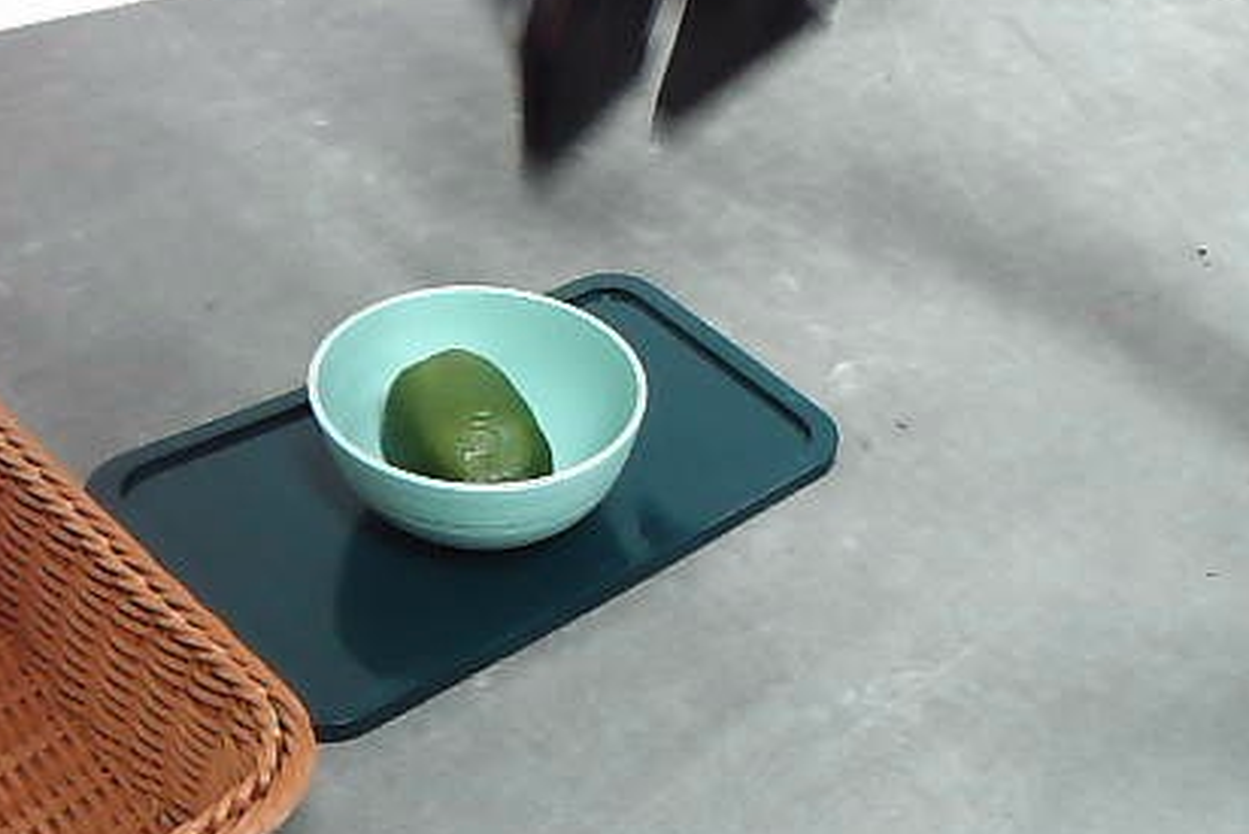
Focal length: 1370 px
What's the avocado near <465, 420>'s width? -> 5.7 centimetres
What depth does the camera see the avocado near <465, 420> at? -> 51.4 centimetres
